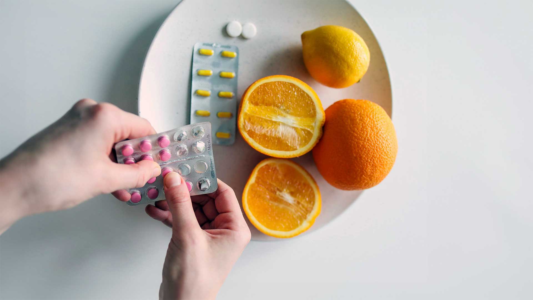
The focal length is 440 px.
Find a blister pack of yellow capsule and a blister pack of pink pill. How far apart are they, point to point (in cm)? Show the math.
Blister pack of yellow capsule: at (215, 89), depth ≈ 44.2 cm
Blister pack of pink pill: at (173, 158), depth ≈ 35.9 cm
Difference in the image plane ≈ 7.2 cm
Depth difference = 44.2 - 35.9 = 8.3 cm
Distance = √(difference in the image plane² + depth difference²) = √(7.2² + 8.3²) = 11.0 cm
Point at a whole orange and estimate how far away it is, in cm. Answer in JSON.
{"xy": [355, 144], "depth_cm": 39.0}
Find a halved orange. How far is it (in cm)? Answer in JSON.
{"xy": [281, 117], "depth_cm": 41.6}
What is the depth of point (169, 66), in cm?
43.5
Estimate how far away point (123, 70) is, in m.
0.446
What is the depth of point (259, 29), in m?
0.451
